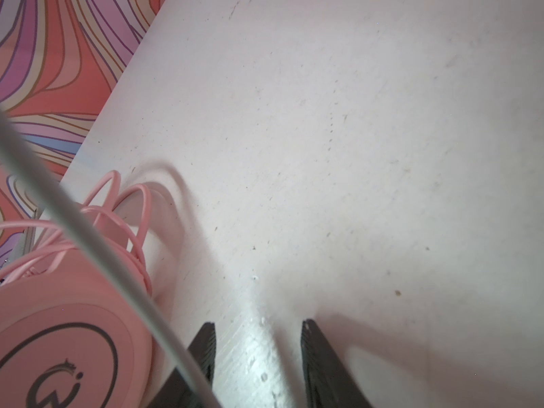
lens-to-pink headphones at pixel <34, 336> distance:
10 cm
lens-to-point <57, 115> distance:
46 cm
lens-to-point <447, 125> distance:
10 cm
